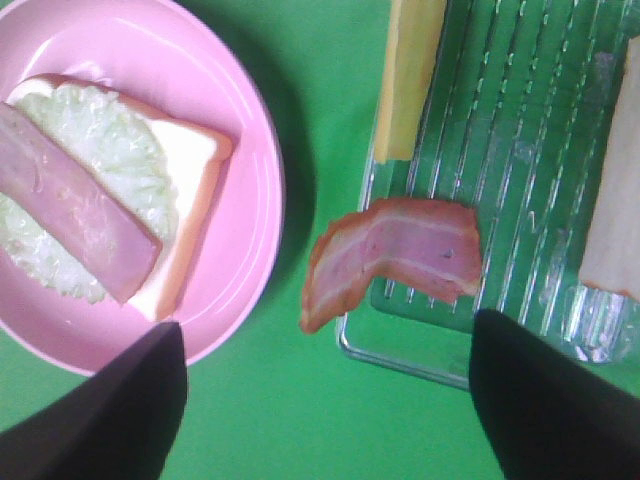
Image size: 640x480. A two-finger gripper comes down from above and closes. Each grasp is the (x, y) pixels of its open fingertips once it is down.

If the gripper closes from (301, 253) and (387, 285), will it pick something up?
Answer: Yes

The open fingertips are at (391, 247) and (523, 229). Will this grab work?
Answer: No

